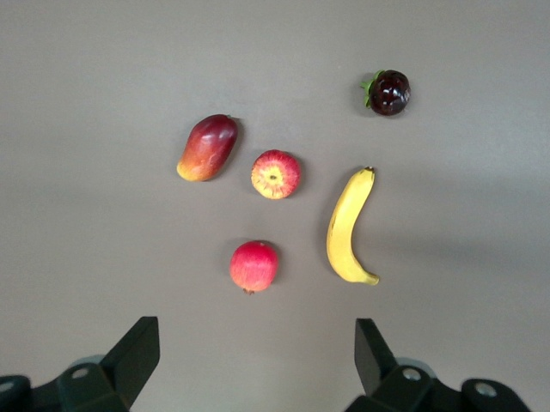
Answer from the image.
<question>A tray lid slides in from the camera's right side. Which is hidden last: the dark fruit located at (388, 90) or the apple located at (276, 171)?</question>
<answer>the apple</answer>
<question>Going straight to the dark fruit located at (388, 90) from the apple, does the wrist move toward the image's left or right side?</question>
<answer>right</answer>
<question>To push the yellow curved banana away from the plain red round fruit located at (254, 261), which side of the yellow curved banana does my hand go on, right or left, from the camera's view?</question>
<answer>left</answer>
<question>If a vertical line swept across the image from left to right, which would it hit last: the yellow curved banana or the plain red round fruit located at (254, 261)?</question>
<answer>the yellow curved banana</answer>
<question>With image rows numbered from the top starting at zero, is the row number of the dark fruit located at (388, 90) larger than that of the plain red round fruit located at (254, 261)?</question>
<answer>no</answer>
